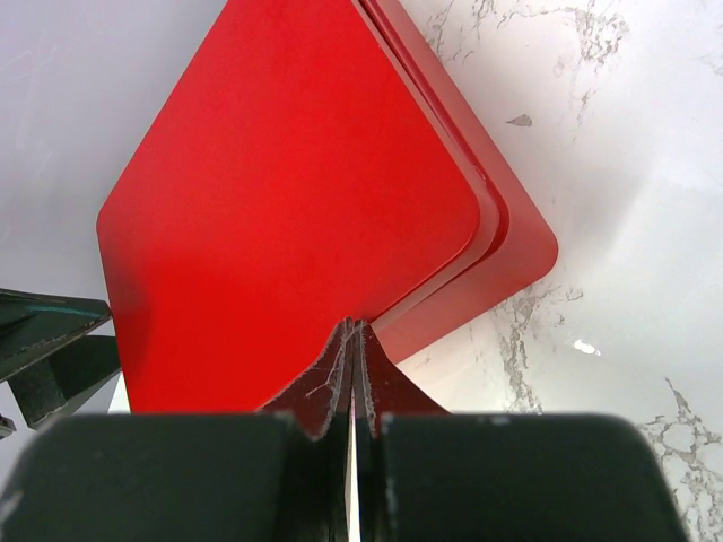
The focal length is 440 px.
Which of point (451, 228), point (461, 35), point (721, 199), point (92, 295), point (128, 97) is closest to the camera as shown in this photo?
point (451, 228)

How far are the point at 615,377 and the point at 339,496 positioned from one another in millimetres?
143

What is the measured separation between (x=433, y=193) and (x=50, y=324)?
8.88 inches

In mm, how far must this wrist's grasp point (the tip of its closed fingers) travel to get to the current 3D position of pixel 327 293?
21

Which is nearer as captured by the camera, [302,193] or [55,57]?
[302,193]

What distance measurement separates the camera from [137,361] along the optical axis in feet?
0.873

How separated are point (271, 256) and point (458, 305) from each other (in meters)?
0.079

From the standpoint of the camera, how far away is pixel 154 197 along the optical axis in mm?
270

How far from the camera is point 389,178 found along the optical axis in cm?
14.8

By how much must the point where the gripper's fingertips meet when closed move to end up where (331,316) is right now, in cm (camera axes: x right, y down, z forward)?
(-0.8, -0.5, 1.0)

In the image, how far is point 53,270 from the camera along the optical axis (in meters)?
0.423

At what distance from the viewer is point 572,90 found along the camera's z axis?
7.41 inches

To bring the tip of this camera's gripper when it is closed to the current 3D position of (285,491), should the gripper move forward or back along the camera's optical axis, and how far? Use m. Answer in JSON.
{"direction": "back", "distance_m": 0.114}

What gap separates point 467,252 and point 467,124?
0.243ft

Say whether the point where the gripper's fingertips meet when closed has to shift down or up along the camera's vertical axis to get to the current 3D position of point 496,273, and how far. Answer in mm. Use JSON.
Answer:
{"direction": "up", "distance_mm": 20}

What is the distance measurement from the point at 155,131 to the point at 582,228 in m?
0.252

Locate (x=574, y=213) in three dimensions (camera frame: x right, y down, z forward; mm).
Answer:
(89, -24, 181)

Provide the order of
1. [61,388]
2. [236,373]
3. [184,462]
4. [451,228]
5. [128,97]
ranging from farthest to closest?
1. [128,97]
2. [61,388]
3. [236,373]
4. [451,228]
5. [184,462]

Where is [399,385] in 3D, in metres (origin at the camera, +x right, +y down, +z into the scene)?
(0.008, 0.024, 0.092)

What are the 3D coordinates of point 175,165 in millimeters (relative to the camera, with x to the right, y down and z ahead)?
(-107, -62, 256)

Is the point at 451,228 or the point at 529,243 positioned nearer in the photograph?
the point at 451,228

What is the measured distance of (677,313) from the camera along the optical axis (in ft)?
0.505

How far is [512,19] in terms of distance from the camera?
0.692 feet

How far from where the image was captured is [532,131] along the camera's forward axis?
19.7cm

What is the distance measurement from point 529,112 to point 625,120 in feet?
0.133

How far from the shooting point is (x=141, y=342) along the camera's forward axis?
0.869 feet

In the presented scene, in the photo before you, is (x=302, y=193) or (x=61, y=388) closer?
(x=302, y=193)
